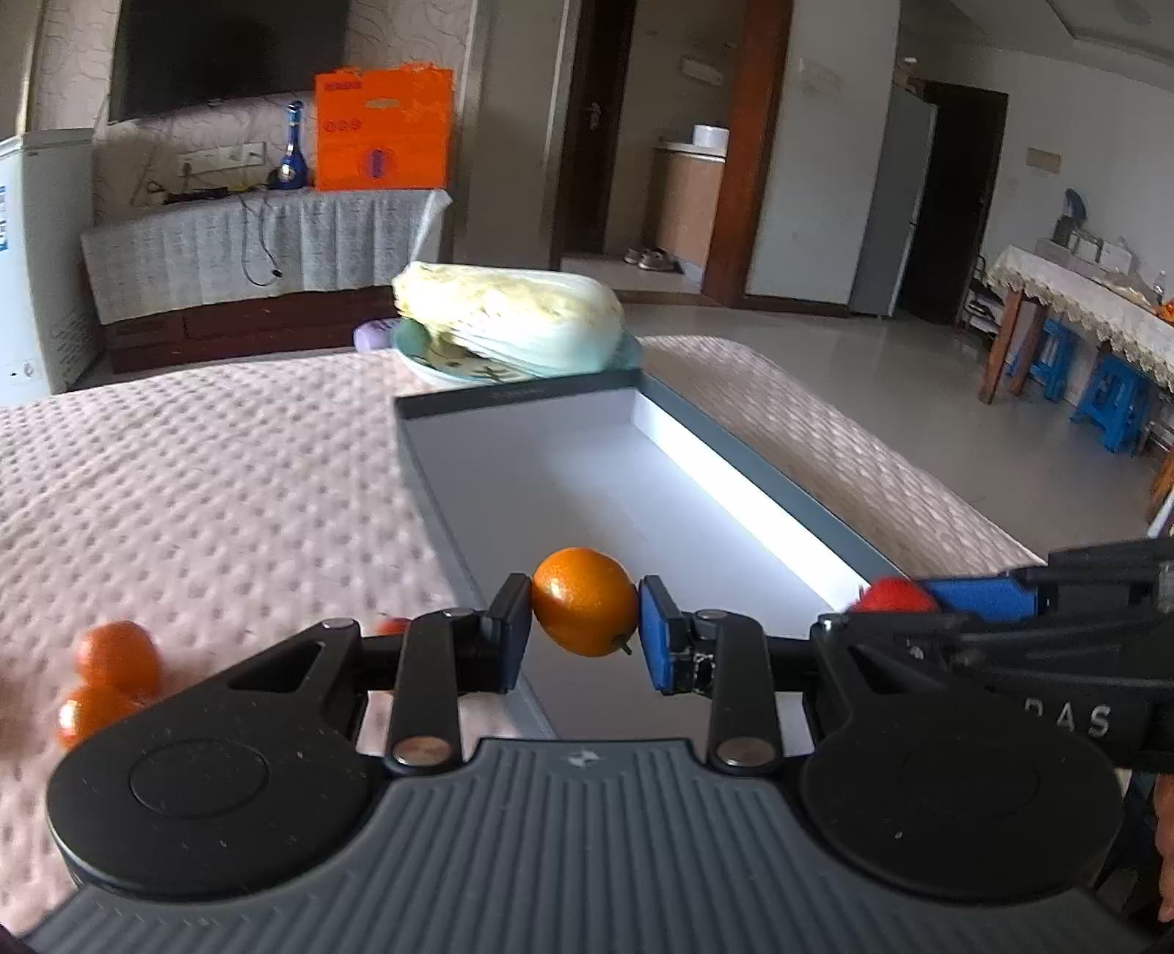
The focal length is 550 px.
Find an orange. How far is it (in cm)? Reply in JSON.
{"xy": [585, 601], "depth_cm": 14.3}
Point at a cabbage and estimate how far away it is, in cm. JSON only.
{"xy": [540, 323], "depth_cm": 39.2}
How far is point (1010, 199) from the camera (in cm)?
282.2
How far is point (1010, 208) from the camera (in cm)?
285.0
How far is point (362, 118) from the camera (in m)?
1.253
